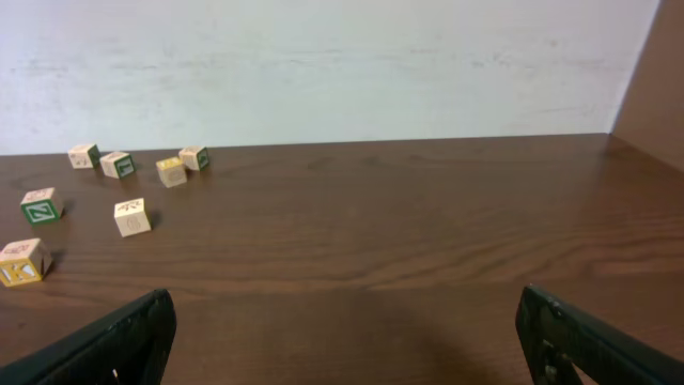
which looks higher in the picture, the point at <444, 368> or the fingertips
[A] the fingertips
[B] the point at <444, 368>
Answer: A
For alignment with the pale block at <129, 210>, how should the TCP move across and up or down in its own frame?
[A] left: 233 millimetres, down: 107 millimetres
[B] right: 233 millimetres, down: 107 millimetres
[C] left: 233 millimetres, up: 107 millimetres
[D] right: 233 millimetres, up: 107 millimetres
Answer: A
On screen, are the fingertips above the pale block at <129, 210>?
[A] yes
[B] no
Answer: B
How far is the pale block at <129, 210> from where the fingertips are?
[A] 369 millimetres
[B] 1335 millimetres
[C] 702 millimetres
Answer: A
